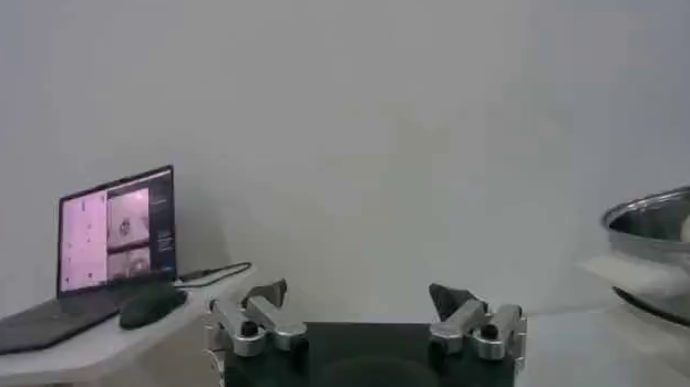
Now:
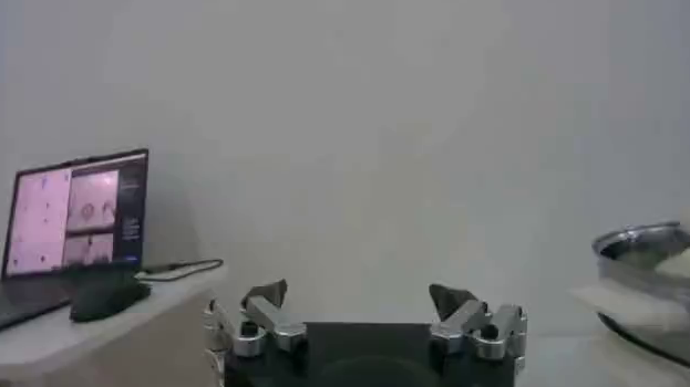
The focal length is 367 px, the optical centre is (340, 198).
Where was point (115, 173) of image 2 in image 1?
[145, 190]
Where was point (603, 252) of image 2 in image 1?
[611, 225]
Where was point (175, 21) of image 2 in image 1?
[185, 41]
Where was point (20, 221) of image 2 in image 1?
[67, 243]
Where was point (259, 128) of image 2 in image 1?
[273, 134]
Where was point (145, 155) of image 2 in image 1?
[170, 171]
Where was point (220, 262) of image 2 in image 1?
[249, 265]
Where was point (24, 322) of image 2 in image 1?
[82, 332]
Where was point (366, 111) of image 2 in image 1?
[372, 107]
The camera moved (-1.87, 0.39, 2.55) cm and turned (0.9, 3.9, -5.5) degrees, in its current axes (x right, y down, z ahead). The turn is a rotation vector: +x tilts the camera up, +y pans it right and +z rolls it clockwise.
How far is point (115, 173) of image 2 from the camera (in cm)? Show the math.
Match in image 1: (145, 190)
Lens distortion: small
Corrected for the turn = (145, 190) rotated by (-0.9, -3.9, 5.5) degrees = (113, 175)
Disparity in x = 113 - 115 = -2 px, too small to triangulate
Estimated depth ≈ 75.2 cm
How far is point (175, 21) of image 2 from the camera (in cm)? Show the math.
Match in image 1: (185, 41)
Lens distortion: small
Corrected for the turn = (185, 41) rotated by (-0.9, -3.9, 5.5) degrees = (172, 27)
Disparity in y = 27 - 21 = 6 px, too small to triangulate
Estimated depth ≈ 80.9 cm
